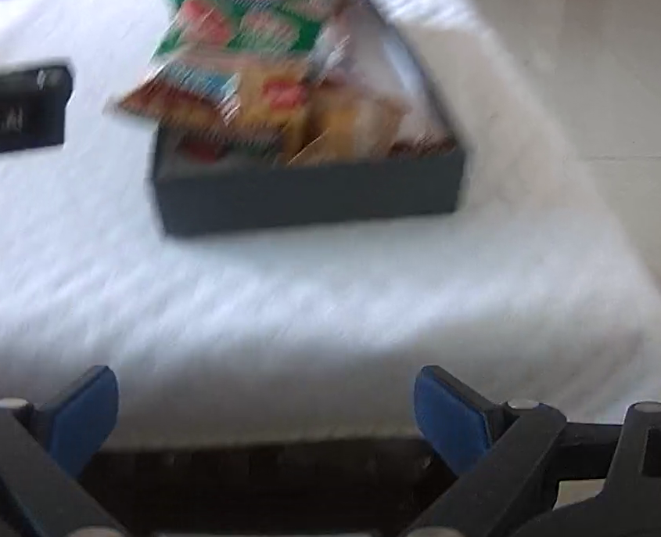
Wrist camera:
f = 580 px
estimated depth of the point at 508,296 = 268 mm
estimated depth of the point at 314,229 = 306 mm
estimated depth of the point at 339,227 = 307 mm
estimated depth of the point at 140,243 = 303 mm
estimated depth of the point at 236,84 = 289 mm
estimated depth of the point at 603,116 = 1347 mm
